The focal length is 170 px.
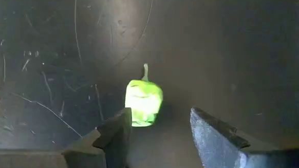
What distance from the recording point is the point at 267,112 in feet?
0.47

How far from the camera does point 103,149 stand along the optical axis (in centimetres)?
5.6

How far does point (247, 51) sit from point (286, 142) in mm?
89

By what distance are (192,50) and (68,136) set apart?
0.383 feet

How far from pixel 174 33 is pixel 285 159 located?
110mm

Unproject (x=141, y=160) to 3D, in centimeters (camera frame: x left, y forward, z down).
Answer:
(0.6, 13.0, 6.1)

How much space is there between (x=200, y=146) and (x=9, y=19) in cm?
15.3

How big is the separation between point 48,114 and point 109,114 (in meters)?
0.04

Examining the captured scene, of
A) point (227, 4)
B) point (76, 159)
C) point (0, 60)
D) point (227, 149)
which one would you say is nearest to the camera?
point (76, 159)

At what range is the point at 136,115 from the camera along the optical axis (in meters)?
0.12

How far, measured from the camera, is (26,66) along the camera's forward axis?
0.12 meters

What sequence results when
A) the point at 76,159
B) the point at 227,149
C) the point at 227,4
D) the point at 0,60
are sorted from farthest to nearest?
the point at 227,4 → the point at 0,60 → the point at 227,149 → the point at 76,159

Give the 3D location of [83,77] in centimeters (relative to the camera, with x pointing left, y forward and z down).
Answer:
(5.0, 12.4, -0.5)

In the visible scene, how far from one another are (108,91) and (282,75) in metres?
0.15

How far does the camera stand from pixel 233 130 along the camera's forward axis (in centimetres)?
7.4

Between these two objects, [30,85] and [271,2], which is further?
[271,2]

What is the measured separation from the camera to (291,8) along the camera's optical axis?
0.15m

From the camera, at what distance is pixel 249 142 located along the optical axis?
6.3cm

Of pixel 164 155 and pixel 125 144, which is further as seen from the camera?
pixel 164 155

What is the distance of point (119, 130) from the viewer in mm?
72

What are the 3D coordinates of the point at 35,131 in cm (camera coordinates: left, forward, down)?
(8.4, 12.0, 3.5)

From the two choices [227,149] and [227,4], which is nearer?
[227,149]

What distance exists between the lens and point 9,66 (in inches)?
4.62
